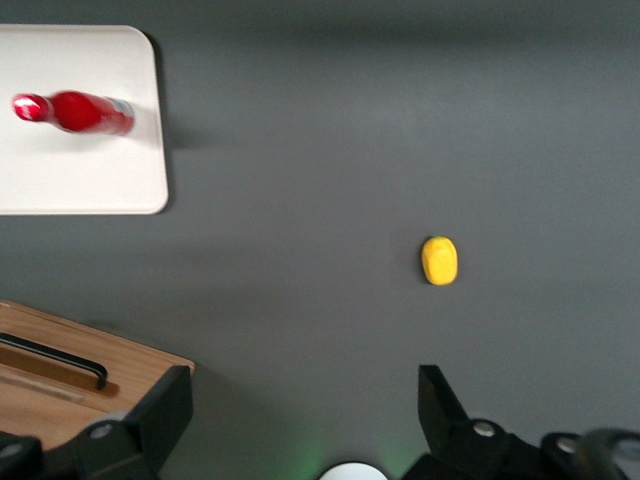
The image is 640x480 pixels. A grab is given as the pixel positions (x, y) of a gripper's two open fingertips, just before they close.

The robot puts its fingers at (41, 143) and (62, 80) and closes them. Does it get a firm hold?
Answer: Yes

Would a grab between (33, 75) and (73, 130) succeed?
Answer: Yes

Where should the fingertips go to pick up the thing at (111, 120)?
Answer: [[52, 134], [54, 87]]

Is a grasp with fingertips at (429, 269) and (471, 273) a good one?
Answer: No

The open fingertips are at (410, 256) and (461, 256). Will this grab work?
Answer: Yes

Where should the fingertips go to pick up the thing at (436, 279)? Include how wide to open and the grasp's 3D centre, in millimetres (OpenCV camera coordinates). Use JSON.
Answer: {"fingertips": [[410, 263], [462, 252]], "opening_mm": 87, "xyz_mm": [183, 29, 630]}

